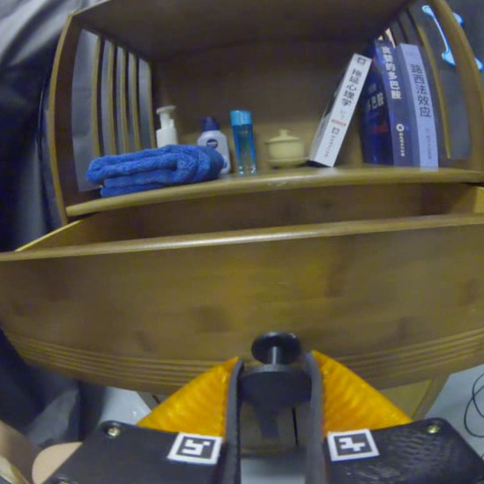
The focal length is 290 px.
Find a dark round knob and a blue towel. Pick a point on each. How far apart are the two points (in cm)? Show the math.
Dark round knob: pixel (276, 343), depth ~ 14.7 cm
Blue towel: pixel (174, 165), depth ~ 34.1 cm
Difference across the image ~ 22.5 cm
Depth difference = 34.1 - 14.7 = 19.4 cm
Straight-line distance = sqrt(difference across the image**2 + depth difference**2) = sqrt(22.5**2 + 19.4**2) = 29.7 cm
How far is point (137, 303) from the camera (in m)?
0.152
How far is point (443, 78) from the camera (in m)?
0.319
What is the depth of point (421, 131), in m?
0.376
